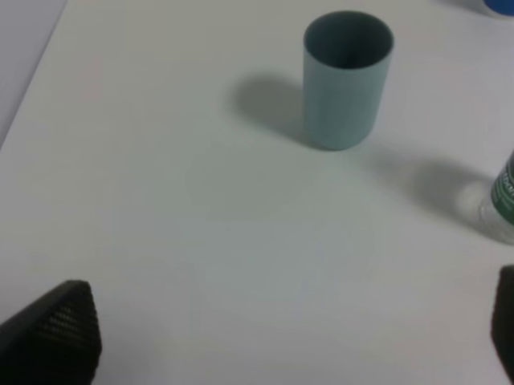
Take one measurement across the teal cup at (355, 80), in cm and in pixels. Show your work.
Real size ~ 6.6 cm
Opposite edges: (304, 80), (385, 81)
Size in pixels = sqrt((385 - 304)**2 + (81 - 80)**2) = 81 px
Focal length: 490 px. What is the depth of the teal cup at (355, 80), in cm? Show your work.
Distance = focal length * real size / size in pixels = 490 * 6.6 / 81 = 39.9 cm
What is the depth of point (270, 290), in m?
0.372
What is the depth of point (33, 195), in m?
0.442
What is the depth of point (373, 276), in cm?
37.7
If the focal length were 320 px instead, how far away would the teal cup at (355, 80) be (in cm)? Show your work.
Distance = focal length * real size / size in pixels = 320 * 6.6 / 81 = 26.1 cm
